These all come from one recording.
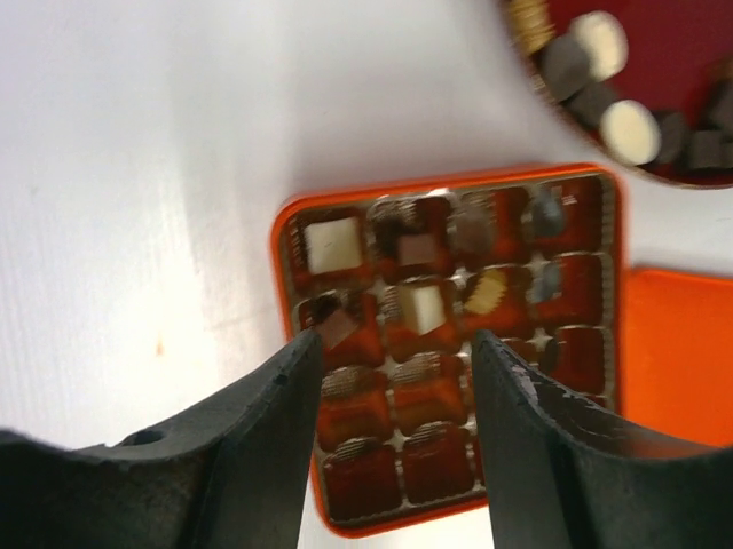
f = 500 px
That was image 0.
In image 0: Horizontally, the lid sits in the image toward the right.
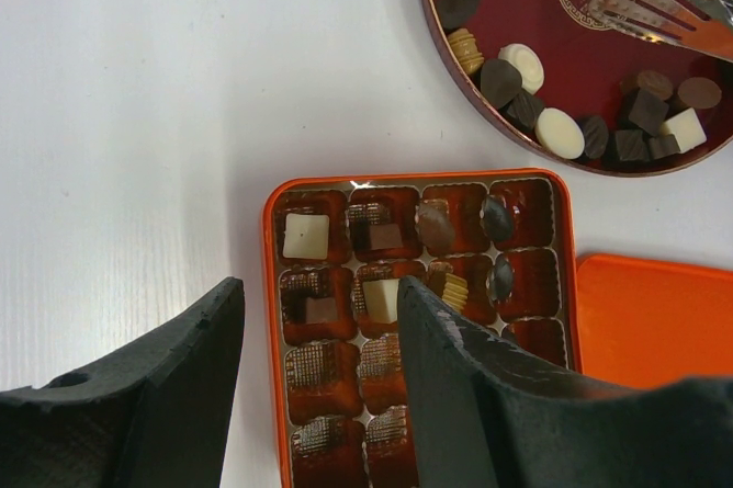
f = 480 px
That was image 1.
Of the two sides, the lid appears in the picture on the right.
